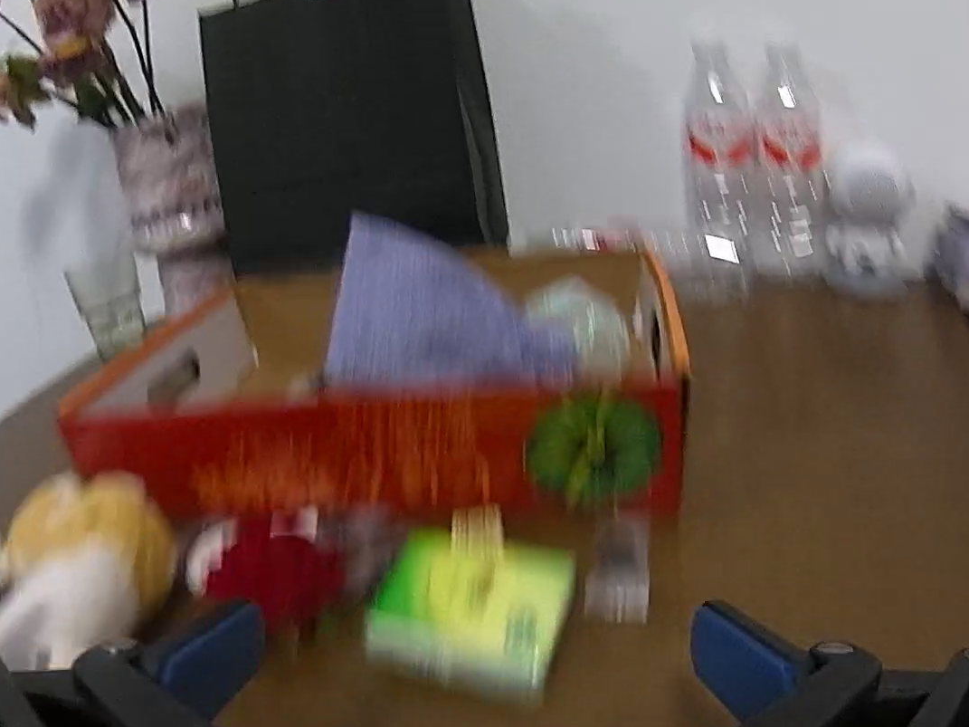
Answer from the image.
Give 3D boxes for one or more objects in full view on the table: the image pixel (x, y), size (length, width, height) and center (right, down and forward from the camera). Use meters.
1. green box: [493, 624]; [0.066, 0.053, 0.027]; [-0.003, 0.091, 0.234] m

